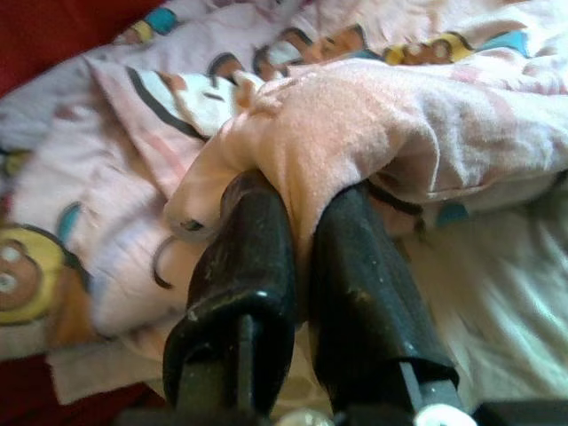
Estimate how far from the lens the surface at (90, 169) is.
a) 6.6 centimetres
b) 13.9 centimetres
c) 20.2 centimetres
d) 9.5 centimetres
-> c)
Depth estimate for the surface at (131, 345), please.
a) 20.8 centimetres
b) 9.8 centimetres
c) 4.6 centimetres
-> a)
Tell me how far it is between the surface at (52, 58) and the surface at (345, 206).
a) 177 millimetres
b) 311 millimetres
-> b)
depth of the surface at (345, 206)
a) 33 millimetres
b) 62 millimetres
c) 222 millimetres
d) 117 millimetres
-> b)
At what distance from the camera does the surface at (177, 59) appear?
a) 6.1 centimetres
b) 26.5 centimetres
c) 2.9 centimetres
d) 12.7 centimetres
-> b)
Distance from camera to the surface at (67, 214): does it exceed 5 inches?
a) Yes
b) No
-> a)
